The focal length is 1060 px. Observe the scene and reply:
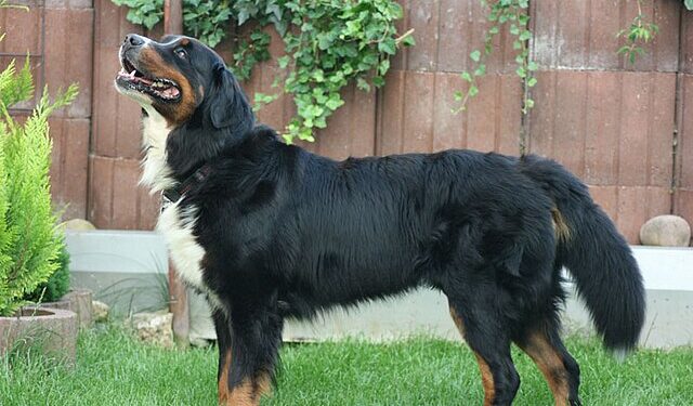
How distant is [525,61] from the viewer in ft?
22.4

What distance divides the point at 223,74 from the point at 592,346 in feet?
9.54

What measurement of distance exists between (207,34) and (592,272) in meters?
3.17

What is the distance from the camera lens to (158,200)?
696cm

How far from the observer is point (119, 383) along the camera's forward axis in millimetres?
5387

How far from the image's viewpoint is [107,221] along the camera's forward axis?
23.4 ft

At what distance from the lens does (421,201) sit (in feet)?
16.4

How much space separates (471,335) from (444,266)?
337 mm

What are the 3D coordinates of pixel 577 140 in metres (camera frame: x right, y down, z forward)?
(1.52, -0.41, 6.96)

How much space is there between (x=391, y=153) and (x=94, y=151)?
6.50ft

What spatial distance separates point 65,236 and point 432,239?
283cm

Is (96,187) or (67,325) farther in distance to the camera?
(96,187)

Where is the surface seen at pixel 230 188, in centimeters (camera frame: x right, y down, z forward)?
(-54, -7, 496)

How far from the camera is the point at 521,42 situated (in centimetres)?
681

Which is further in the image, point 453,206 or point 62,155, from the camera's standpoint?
point 62,155

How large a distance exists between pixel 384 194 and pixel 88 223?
273 cm

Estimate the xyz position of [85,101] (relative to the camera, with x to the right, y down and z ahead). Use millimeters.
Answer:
(-1744, -679, 7074)

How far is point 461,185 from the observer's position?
16.3 ft

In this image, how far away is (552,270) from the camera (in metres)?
5.00

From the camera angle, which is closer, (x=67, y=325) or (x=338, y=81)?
(x=67, y=325)

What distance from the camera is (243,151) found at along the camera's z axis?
505 cm
